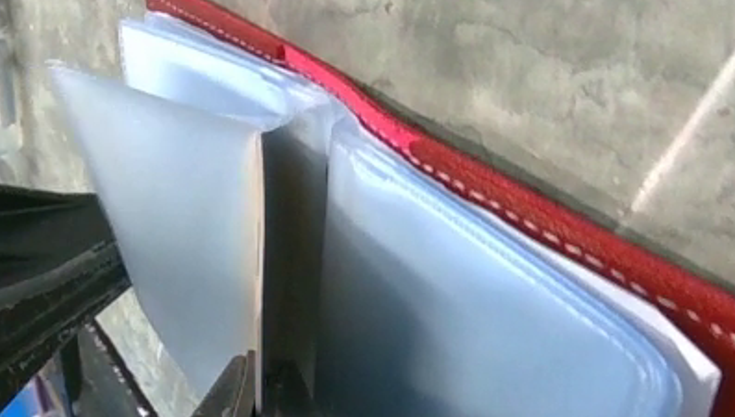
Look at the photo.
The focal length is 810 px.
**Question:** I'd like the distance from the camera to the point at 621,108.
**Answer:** 8.9cm

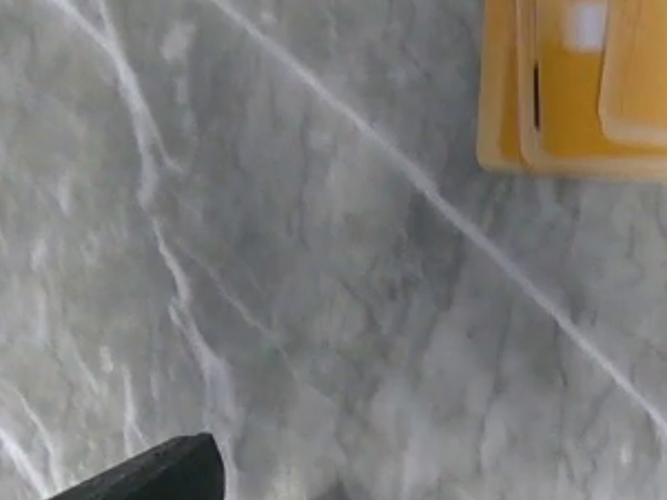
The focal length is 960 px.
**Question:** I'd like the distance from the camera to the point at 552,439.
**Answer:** 20.6cm

